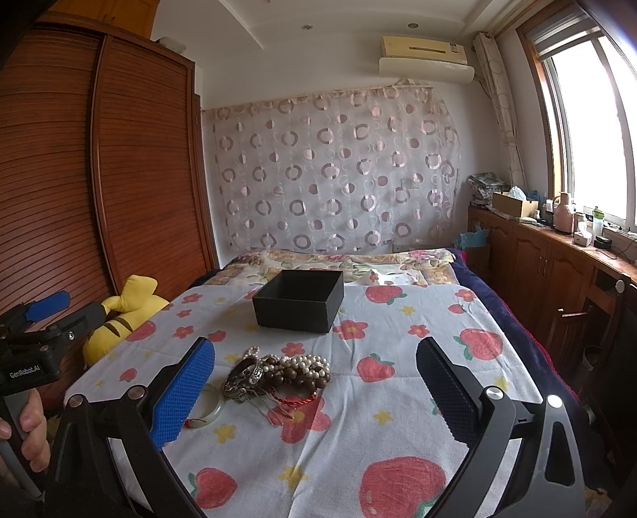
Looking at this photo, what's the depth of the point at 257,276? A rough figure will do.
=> about 1.3 m
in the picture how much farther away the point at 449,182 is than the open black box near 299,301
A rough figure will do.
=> about 1.6 m
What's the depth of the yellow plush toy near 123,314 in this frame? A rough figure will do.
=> about 0.6 m
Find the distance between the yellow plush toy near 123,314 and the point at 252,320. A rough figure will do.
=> about 0.6 m
